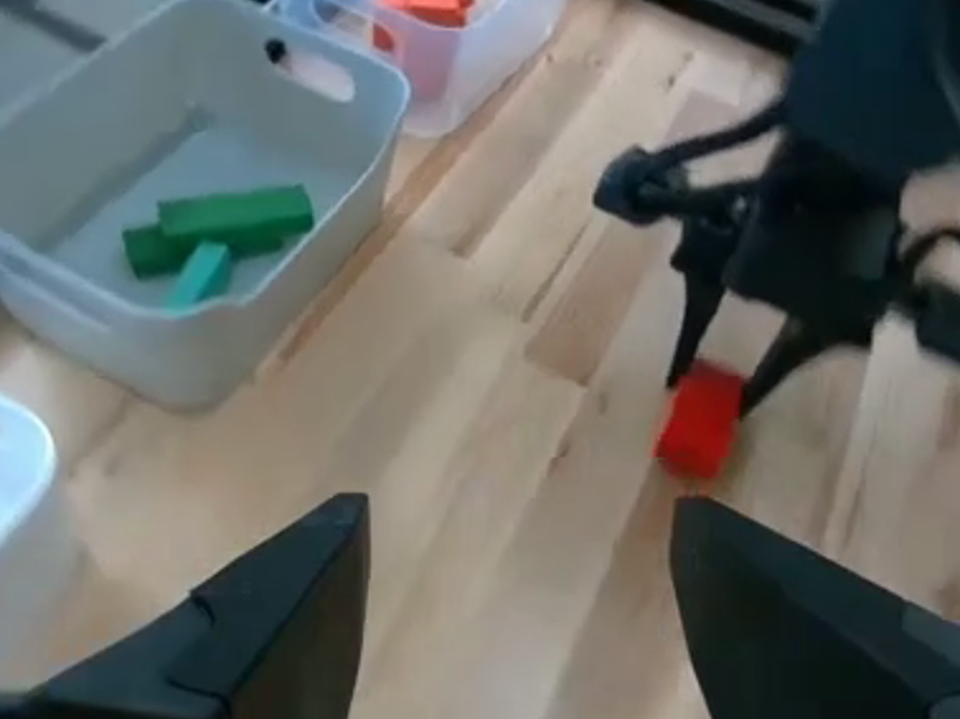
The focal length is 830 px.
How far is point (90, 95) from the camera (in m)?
0.40
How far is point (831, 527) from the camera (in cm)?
39.6
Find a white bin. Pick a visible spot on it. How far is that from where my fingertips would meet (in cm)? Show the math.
Where the fingertips would meet: pixel (536, 538), depth ≈ 11.0 cm
White bin: pixel (176, 120), depth ≈ 46.6 cm
Ahead = object depth − fingertip depth = 46.6 − 11.0 = 35.6 cm
Right of the fingertips ≈ -17.1 cm
Down from the fingertips ≈ -17.4 cm
Straight-line distance = √(ahead² + right² + down²) = √(35.6² + (-17.1)² + (-17.4)²) = 43.2 cm
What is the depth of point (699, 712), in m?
0.34
